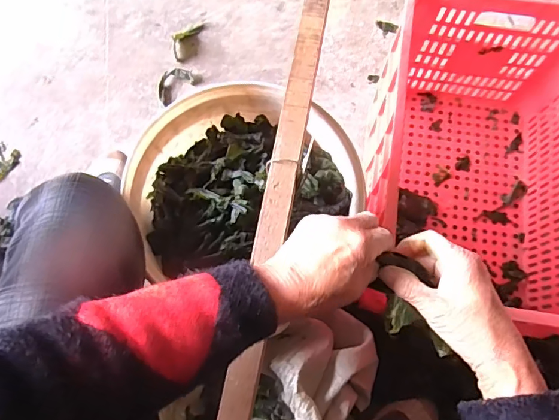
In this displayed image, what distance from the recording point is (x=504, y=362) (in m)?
0.33

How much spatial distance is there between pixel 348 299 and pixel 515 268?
61.6 centimetres

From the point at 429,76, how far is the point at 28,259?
2.639ft

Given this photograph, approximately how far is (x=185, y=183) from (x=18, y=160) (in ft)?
1.73

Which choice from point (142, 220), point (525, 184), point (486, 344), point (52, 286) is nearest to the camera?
point (486, 344)

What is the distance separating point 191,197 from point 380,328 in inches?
17.52

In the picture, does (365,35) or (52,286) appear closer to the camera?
(52,286)

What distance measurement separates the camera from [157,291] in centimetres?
32.5

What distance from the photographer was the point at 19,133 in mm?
927

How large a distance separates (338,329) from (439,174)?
0.39m

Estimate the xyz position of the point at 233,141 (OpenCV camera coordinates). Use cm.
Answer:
(-6.2, -9.2, 59.5)

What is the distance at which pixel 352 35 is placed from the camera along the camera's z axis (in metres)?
1.01

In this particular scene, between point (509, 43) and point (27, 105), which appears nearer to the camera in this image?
point (509, 43)

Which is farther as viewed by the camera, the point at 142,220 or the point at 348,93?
the point at 348,93

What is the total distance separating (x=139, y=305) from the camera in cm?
30.8

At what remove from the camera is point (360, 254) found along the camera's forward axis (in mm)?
347

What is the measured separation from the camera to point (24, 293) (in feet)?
1.23

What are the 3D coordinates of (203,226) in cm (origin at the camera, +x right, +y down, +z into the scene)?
(-9.8, 2.2, 55.6)

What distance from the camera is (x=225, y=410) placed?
0.39 meters

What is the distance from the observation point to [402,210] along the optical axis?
84.9cm

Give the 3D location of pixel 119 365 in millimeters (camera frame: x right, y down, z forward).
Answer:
(-104, 102, 280)

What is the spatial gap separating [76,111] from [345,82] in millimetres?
581

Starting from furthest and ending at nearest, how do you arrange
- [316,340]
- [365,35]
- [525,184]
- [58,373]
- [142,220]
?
[365,35] > [525,184] > [316,340] > [142,220] > [58,373]
